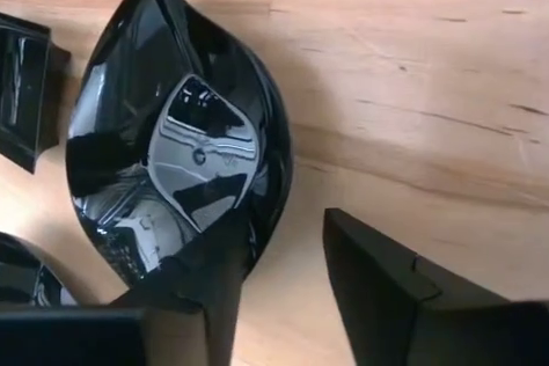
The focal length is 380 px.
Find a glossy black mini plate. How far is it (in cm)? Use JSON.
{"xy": [17, 63], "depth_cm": 16.1}
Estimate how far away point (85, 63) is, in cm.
15.9
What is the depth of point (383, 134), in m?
0.101
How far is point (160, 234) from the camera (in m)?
0.113
